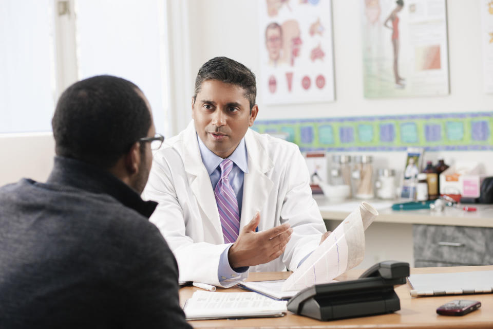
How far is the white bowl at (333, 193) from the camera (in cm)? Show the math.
Edge pixels: (320, 185), (350, 187)
True size ≈ 18.5 cm
Apparent size = sqrt((350 - 320)^2 + (187 - 185)^2) = 30 px
Focal length ≈ 560 px
Distance from the camera = focal length * true size / apparent size = 560 * 18.5 / 30 = 345.3 cm
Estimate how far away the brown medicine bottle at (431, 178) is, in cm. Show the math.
Edge pixels: (428, 161), (435, 199)
True size ≈ 22.2 cm
Apparent size = sqrt((435 - 428)^2 + (199 - 161)^2) = 39 px
Distance from the camera = focal length * true size / apparent size = 560 * 22.2 / 39 = 318.8 cm
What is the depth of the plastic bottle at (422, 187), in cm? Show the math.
Edge pixels: (422, 173), (422, 201)
True size ≈ 16.3 cm
Apparent size = 201 - 173 = 28 px
Distance from the camera = focal length * true size / apparent size = 560 * 16.3 / 28 = 326.0 cm
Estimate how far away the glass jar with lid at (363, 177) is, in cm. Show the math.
Edge pixels: (362, 155), (364, 199)
True size ≈ 27.7 cm
Apparent size = sqrt((364 - 362)^2 + (199 - 155)^2) = 44 px
Distance from the camera = focal length * true size / apparent size = 560 * 27.7 / 44 = 352.5 cm
